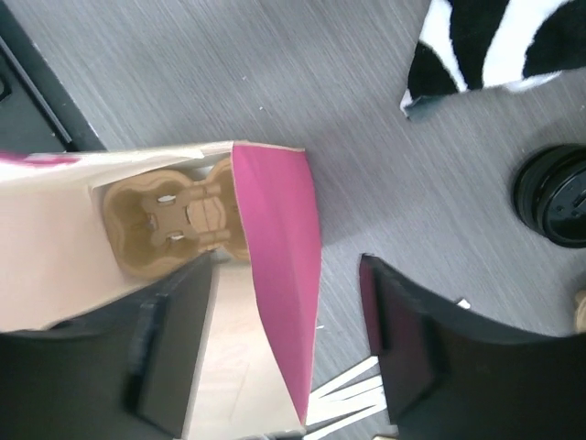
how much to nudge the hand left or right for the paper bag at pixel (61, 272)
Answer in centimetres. 20.7 centimetres to the left to line up with the paper bag at pixel (61, 272).
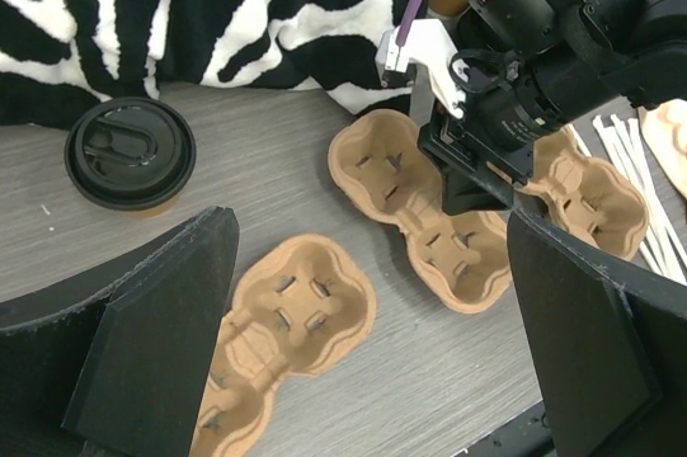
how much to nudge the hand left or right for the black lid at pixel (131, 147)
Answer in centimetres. 17.6 centimetres to the left to line up with the black lid at pixel (131, 147).
